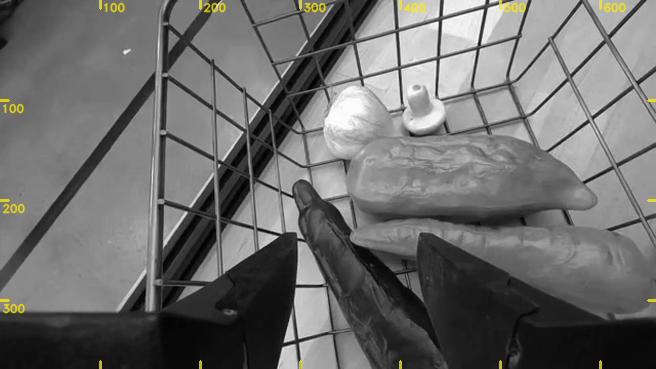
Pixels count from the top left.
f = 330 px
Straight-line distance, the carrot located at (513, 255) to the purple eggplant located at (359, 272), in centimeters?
7.7 cm
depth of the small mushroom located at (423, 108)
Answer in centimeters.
21.5 cm
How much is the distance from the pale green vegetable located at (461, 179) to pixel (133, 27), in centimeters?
183.8 cm
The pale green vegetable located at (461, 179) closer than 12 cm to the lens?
no
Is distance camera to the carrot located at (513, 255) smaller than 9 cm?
no
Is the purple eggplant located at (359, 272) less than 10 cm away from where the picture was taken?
no
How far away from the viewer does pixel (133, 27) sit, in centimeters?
153.0 cm
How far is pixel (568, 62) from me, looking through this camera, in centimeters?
22.7 cm
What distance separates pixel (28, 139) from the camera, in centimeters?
145.9 cm
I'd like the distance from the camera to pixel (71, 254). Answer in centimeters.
122.2 cm
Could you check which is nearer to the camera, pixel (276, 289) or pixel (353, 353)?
pixel (276, 289)
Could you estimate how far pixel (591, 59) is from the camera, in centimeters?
22.4 cm
